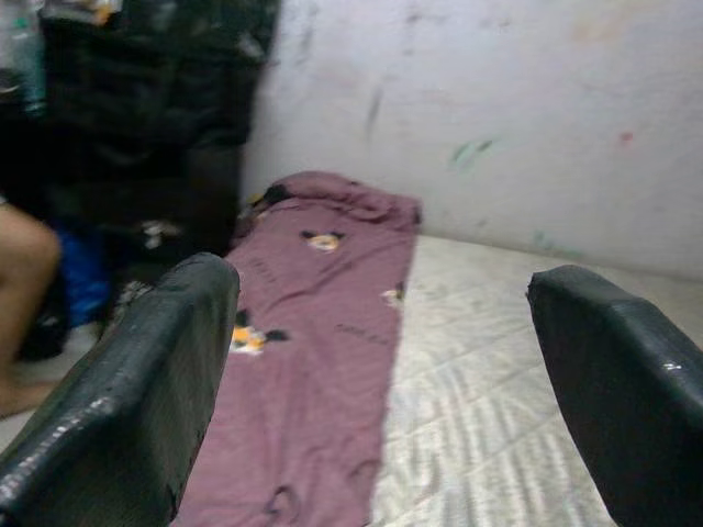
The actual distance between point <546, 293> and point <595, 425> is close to 1.1 inches.
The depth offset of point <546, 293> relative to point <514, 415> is -24.2 inches.
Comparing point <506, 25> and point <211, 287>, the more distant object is point <506, 25>.
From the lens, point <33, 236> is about 34.5 inches away.
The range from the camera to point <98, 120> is 38.8 inches.
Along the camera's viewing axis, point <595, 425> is 3.1 inches out.
